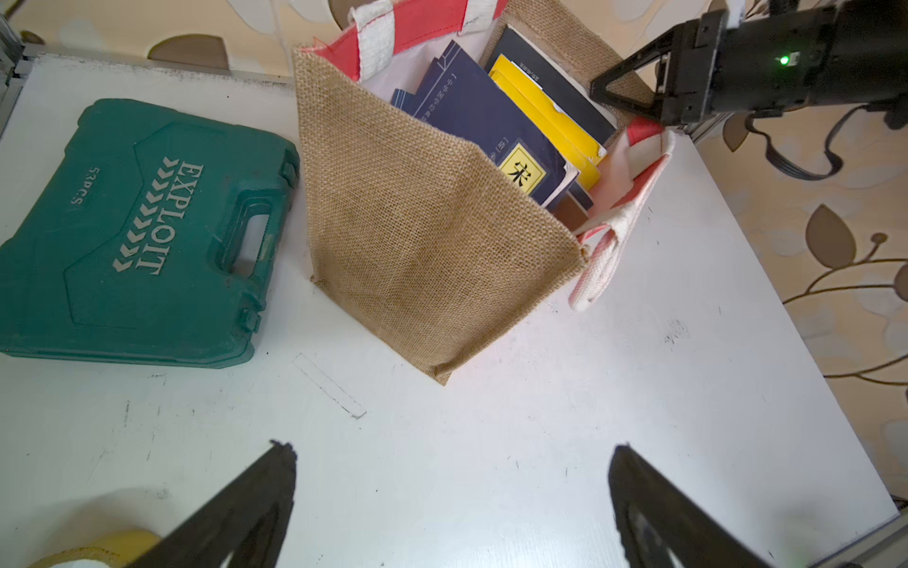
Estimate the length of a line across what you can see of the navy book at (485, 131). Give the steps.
Actual size ≈ 14.2 cm
Endpoints: (426, 72), (553, 197)
Apparent size = √((553 - 426)² + (197 - 72)²) = 178 px
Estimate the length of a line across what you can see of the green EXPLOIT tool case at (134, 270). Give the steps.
Actual size ≈ 24.6 cm
Endpoints: (113, 361), (173, 110)
Apparent size = √((173 - 113)² + (361 - 110)²) = 258 px
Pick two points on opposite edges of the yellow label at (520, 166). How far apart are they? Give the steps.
Actual size ≈ 3.5 cm
Endpoints: (508, 155), (538, 184)
Apparent size = √((538 - 508)² + (184 - 155)²) = 42 px
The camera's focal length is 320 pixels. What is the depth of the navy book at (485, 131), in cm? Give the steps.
Depth = focal length × actual size / apparent size = 320 × 14.2 / 178 = 25.5 cm
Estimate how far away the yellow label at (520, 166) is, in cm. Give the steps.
Depth = focal length × actual size / apparent size = 320 × 3.5 / 42 = 26.7 cm
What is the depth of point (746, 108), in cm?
24.6
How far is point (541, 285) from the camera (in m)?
0.172
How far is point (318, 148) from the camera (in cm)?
18.1
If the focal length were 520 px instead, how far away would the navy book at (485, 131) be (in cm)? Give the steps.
Depth = focal length × actual size / apparent size = 520 × 14.2 / 178 = 41.5 cm
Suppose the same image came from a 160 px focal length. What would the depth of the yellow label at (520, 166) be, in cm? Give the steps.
Depth = focal length × actual size / apparent size = 160 × 3.5 / 42 = 13.3 cm
